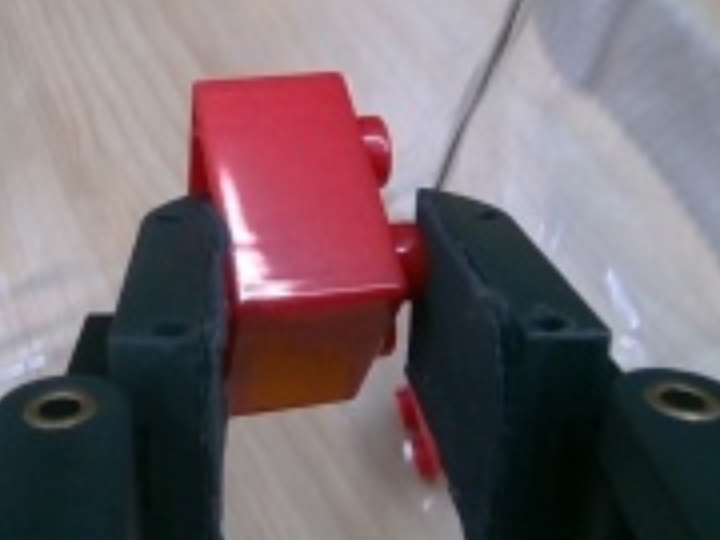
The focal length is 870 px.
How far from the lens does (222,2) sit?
34.9 centimetres

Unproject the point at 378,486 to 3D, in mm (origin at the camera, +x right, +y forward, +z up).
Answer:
(5, 286, -68)

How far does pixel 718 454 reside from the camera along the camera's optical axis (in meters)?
0.066

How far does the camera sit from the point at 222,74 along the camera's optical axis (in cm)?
33.6

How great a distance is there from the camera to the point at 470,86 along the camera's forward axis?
1.131ft

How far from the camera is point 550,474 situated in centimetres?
7.9

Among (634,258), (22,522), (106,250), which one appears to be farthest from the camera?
(634,258)

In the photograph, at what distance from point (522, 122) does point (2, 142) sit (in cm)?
20.0

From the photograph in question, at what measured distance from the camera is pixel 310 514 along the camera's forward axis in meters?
0.280

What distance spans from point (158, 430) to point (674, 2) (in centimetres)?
12.0

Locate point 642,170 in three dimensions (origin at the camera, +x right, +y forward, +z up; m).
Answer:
(0.104, 0.338, 0.038)

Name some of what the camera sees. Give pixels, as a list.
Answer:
- red brick (294,234)

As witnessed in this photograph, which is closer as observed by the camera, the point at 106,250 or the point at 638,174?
the point at 106,250

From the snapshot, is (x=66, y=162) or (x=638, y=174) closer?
(x=66, y=162)

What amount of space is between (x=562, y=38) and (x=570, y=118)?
0.186 m

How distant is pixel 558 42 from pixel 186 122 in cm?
19.3

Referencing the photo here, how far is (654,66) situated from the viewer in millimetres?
159

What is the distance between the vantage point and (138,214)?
0.311 meters
